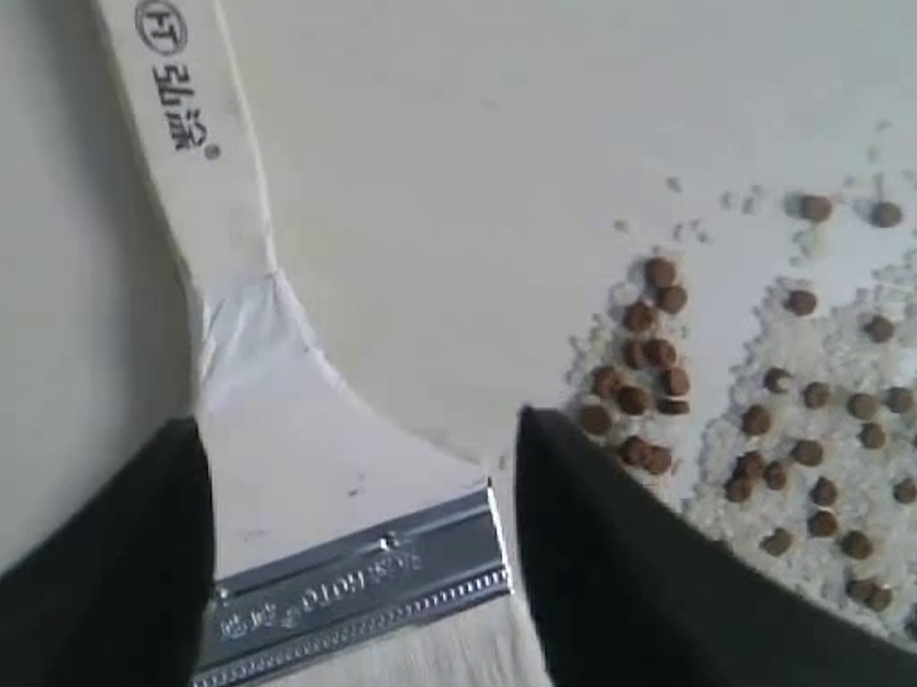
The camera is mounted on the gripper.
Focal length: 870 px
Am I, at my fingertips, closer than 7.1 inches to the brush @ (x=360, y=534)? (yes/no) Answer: yes
